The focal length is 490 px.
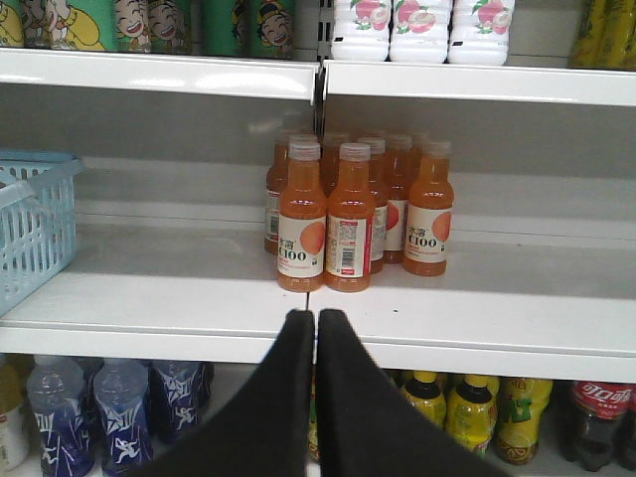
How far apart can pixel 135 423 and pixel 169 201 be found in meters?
0.364

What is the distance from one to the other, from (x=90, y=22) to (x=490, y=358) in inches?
21.56

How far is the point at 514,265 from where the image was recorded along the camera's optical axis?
30.69 inches

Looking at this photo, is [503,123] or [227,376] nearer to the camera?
[503,123]

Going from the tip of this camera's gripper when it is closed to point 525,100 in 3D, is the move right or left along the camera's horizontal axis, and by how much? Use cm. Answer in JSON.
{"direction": "right", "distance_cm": 19.3}

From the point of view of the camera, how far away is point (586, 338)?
0.584m

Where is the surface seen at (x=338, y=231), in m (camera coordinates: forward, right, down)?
(0.639, 0.029, 0.010)

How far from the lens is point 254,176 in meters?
0.856

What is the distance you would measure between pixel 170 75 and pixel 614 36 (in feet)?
1.889

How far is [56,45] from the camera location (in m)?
0.497

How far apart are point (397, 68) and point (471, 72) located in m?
0.067

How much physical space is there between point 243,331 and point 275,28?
16.77 inches

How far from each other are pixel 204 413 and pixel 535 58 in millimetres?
788

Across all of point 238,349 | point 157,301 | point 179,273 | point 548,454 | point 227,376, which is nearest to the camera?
point 238,349

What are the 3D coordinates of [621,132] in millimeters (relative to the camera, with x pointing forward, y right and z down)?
(816, 501, -150)

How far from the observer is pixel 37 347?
55.8cm

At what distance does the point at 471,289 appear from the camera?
69.2cm

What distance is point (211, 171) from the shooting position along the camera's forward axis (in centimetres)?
85.4

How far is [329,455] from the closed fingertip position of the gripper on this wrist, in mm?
39

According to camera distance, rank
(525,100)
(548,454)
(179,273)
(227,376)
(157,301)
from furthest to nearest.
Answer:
1. (227,376)
2. (548,454)
3. (179,273)
4. (157,301)
5. (525,100)

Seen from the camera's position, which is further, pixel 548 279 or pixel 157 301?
pixel 548 279

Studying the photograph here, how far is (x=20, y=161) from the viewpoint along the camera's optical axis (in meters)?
0.698

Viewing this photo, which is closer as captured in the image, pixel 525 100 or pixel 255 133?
pixel 525 100

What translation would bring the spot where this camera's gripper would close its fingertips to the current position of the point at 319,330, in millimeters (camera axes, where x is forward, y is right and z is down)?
(-15, 1, -7)

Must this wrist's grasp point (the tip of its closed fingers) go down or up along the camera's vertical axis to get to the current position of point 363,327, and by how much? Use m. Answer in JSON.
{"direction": "down", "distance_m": 0.093}

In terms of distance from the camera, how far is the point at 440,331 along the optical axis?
58.5 cm

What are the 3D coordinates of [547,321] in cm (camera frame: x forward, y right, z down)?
(61.9, 28.7, 12.2)
